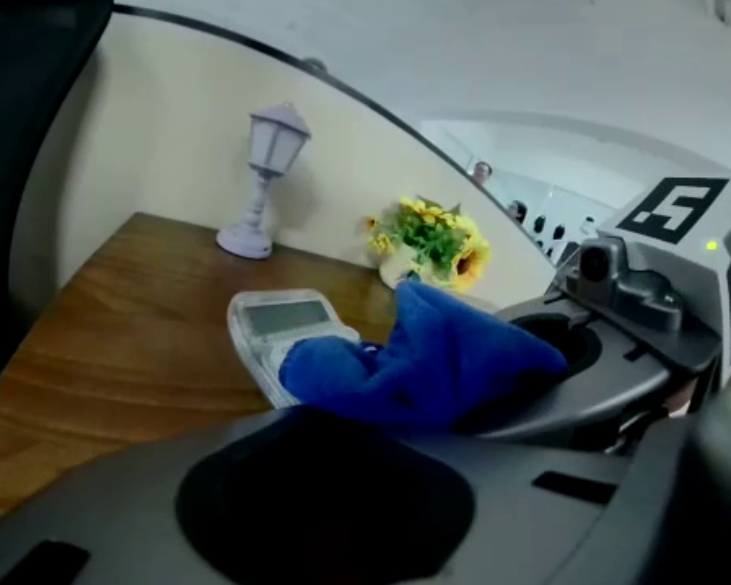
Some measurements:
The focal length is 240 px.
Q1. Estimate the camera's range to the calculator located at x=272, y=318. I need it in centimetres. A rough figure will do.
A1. 16 centimetres

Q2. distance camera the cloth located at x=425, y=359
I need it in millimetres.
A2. 82 millimetres

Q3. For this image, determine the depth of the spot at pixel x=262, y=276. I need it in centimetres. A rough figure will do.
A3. 26 centimetres

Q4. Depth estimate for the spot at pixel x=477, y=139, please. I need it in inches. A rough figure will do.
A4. 139 inches

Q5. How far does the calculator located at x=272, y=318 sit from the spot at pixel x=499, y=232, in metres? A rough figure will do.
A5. 0.73 metres

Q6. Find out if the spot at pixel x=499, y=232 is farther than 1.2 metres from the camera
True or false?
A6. false

